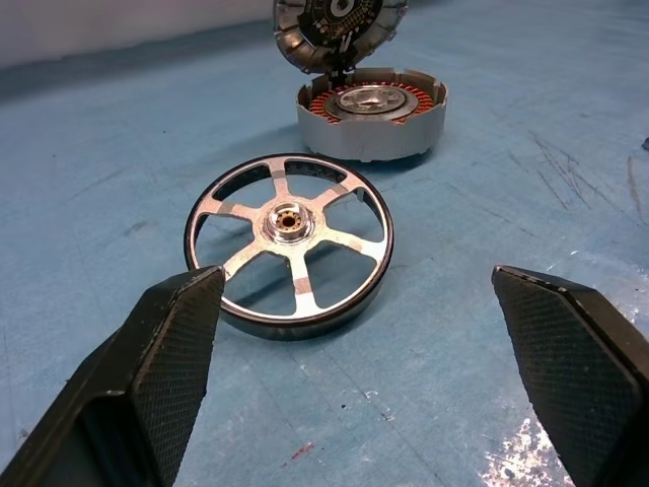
[request] Which one is farther, camera-wise: the point at <386, 399> or the point at <235, 175>?
[reply] point at <235, 175>
[request] Calculate the distance from the point at <203, 455> to the point at <376, 441>. [millimetres] Number only.
[reply] 54
[request] Is the rotor at <289, 240> located more distant from the camera compared to the point at <464, 378>? Not visible? Then just say 'missing'.
[reply] yes
